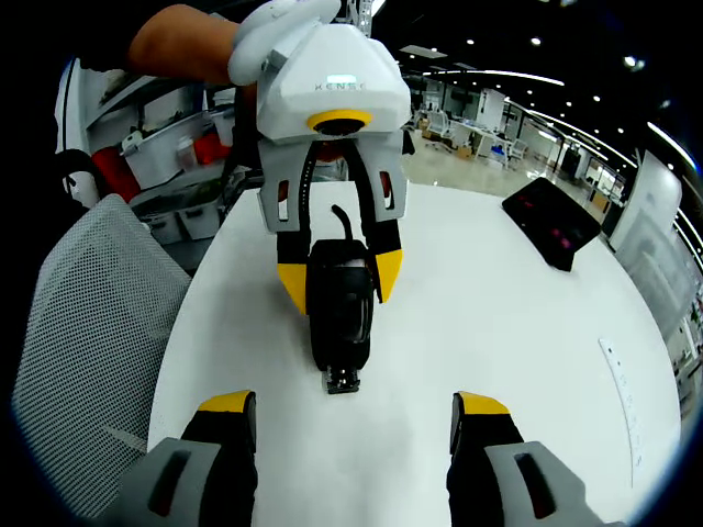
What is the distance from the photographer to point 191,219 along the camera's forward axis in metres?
1.158

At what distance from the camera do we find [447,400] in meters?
0.166

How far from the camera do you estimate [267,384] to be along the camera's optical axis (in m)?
0.171

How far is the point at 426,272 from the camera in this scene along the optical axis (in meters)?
0.276

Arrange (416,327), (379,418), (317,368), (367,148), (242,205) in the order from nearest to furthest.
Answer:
(367,148)
(379,418)
(317,368)
(416,327)
(242,205)

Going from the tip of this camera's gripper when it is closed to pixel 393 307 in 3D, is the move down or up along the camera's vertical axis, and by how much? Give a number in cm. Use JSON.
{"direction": "up", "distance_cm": 3.2}

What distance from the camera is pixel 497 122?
3.687m

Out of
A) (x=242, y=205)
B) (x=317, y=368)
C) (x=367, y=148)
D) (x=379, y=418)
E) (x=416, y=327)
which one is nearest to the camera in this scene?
(x=367, y=148)

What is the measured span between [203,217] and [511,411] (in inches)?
60.89

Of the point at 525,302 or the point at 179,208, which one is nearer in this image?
the point at 525,302

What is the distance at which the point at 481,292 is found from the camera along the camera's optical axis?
10.01 inches

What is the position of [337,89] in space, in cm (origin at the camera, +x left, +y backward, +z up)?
(0.7, -7.0, 7.6)

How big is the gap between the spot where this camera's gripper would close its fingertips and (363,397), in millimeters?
55

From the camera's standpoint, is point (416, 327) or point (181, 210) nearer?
point (416, 327)

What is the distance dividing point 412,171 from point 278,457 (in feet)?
9.460

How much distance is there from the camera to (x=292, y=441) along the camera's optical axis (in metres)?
0.139

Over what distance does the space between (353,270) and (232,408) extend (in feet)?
0.332

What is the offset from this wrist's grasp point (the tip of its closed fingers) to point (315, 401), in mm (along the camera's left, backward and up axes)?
(35, -39, -35)

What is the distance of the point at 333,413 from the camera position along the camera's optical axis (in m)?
0.158

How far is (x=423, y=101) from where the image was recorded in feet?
13.251

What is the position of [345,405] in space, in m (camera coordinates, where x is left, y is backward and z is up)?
(0.007, -0.164, -0.100)

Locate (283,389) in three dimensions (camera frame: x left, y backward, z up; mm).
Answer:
(58, -169, -90)

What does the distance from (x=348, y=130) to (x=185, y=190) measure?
177.1 cm

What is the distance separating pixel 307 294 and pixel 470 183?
295.7cm

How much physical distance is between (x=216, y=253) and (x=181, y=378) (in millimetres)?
189

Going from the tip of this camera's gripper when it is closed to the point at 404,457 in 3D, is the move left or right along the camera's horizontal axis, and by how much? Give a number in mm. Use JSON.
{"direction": "right", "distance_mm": 33}

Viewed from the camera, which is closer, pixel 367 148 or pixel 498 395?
pixel 367 148
